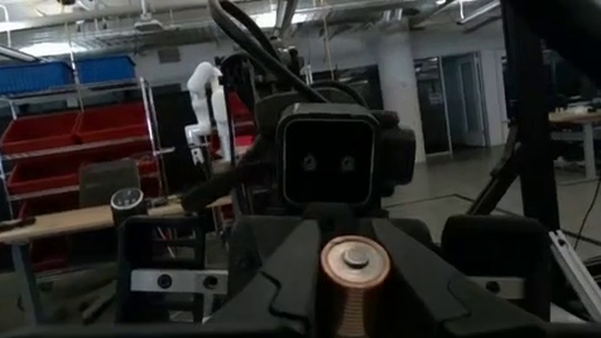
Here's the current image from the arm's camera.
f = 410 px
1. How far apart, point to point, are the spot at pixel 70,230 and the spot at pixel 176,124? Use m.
Approximately 1.35 meters.
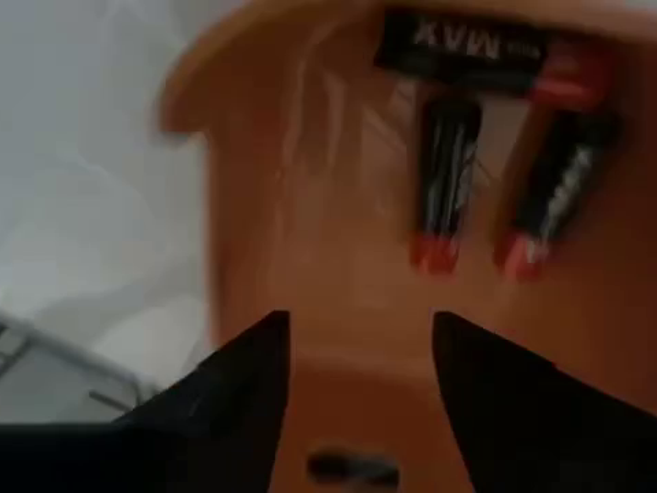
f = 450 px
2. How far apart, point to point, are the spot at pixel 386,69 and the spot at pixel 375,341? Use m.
Approximately 0.10 meters.
